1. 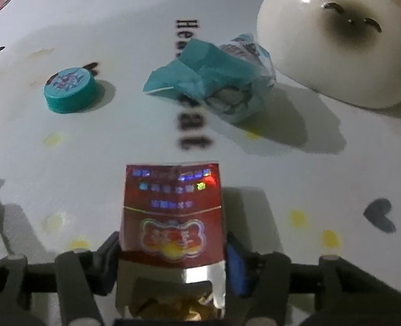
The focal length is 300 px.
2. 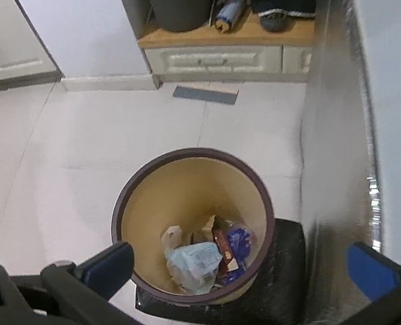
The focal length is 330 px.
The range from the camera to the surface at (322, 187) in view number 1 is 20.1 centimetres.
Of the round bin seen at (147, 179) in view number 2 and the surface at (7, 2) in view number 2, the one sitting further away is the surface at (7, 2) in view number 2.
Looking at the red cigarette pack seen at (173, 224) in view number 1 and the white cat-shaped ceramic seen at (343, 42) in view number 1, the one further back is the white cat-shaped ceramic.
